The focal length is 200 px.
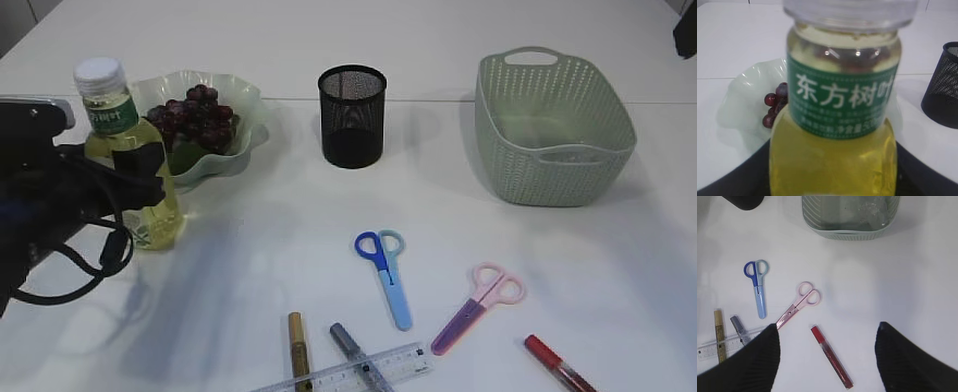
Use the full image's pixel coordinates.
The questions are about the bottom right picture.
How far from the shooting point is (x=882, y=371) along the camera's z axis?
0.108 meters

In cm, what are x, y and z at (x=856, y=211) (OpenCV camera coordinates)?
(5.5, -14.6, 39.4)

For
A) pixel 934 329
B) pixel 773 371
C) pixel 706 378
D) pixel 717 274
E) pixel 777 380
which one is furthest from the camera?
pixel 717 274

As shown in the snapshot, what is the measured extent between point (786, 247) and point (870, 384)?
12.42 inches

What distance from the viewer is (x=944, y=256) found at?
1.189 ft

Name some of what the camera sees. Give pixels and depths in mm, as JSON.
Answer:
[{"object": "red glue stick", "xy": [831, 357], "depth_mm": 380}]

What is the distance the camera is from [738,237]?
44.3 cm

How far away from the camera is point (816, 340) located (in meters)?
0.398

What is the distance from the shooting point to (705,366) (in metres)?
0.439

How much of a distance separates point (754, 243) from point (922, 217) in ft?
1.117

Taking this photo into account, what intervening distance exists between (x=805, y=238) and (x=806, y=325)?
0.583 ft

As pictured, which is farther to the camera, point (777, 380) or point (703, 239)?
point (703, 239)

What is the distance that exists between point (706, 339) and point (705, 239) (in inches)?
8.76

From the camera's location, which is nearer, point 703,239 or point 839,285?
point 839,285

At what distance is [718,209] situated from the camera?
0.455m

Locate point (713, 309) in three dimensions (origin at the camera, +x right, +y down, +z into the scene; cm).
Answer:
(-25.2, 5.2, 44.4)

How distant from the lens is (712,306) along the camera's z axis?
1.458 feet

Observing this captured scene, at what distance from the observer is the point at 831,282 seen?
39.9 cm
